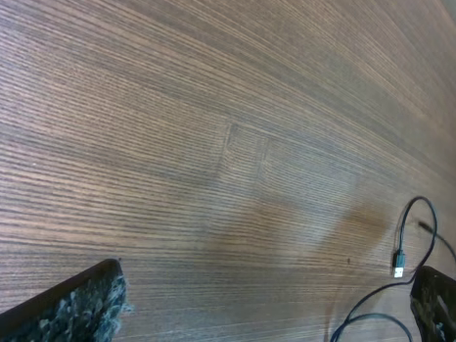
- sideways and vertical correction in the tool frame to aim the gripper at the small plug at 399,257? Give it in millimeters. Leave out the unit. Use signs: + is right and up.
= (163, -210)
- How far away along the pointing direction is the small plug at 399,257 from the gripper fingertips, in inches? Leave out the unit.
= 9.5
